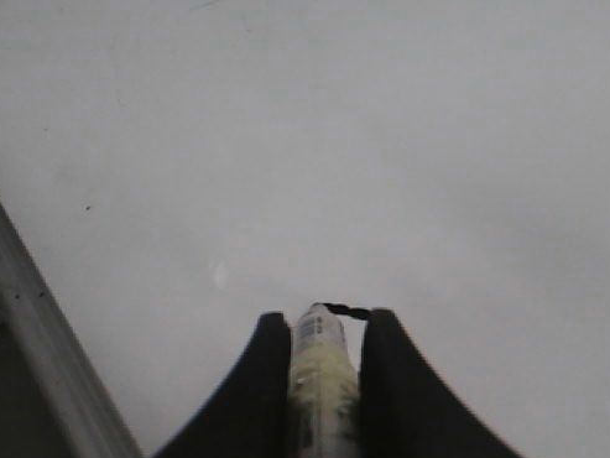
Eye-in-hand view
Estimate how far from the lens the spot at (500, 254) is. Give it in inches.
Approximately 7.7 in
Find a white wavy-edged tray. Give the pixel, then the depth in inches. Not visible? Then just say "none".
none
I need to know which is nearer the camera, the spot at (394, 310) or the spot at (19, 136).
The spot at (394, 310)
